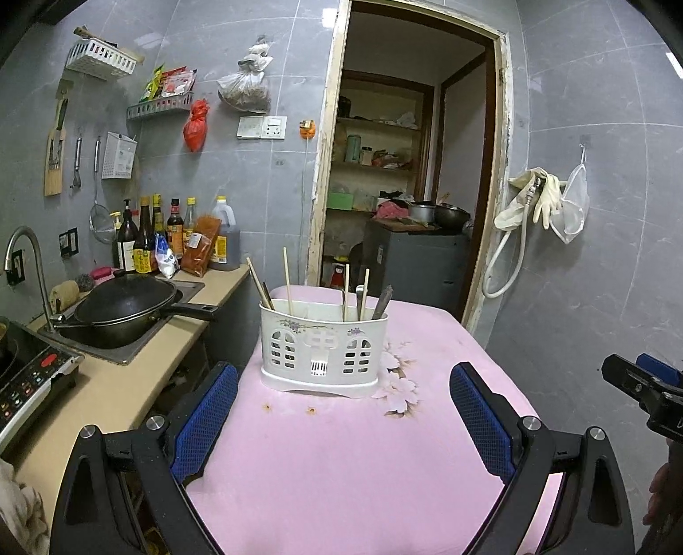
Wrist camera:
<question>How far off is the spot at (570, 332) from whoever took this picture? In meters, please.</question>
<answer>0.644 m</answer>
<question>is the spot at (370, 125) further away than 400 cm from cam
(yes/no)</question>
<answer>No</answer>
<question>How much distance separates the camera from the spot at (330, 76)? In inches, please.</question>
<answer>31.0 in</answer>
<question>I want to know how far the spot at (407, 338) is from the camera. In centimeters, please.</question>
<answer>57.7 cm</answer>
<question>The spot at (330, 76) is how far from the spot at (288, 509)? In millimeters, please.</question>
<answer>1128 mm</answer>
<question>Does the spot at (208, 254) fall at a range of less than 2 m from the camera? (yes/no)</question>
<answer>Yes</answer>
